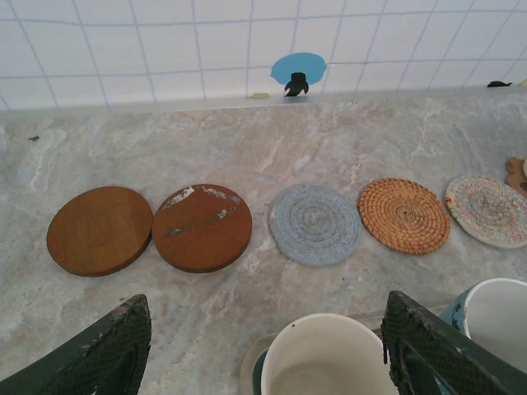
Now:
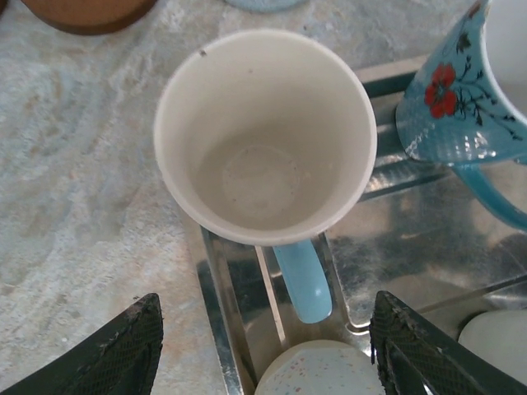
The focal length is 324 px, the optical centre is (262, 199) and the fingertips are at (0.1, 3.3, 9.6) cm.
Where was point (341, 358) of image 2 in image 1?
out of view
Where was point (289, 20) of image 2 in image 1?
[331, 273]
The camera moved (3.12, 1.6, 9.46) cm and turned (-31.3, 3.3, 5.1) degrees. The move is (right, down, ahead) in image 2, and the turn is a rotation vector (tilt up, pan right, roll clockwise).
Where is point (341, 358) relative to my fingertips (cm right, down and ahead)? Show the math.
Match in image 1: out of view, so can't triangulate
Depth by eye ≈ 16.4 cm
Right of the camera = (x - centre x) · depth / focal length = (341 - 262) · 16.4 / 324 = 4.0 cm
Down from the camera = (y - centre y) · depth / focal length = (358 - 199) · 16.4 / 324 = 8.0 cm
From the fingertips = (right, down, depth) - fingertips = (4.0, 8.0, 16.4) - (0.1, 3.3, 9.6) = (3.9, 4.7, 6.8) cm
Is that point where the fingertips would close? no
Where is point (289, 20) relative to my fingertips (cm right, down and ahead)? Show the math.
Match in image 1: (331, 273)
Lens distortion: small
Corrected for the turn = (331, 273) rotated by (31.3, -3.3, -5.1) degrees = (311, 85)
Disparity in y = 85 - 20 = 65 px
Pixels from centre = 85 - 199 = -114 px
Depth = (focal length · move down - pixels from centre · move ahead) / disparity = (324 · 1.6 - (-114) · 9.46) / 65 = (518.4 - (-1078.44)) / 65 = 1596.84 / 65 = 24.6 cm
Right of the camera = (x - centre x) · depth / focal length = (289 - 262) · 24.6 / 324 = 2.1 cm
Down from the camera = (y - centre y) · depth / focal length = (20 - 199) · 24.6 / 324 = -13.6 cm
From the fingertips = (right, down, depth) - fingertips = (2.1, -13.6, 24.6) - (0.1, 3.3, 9.6) = (2.0, -16.9, 15.0) cm
Is that point where the fingertips would close? no
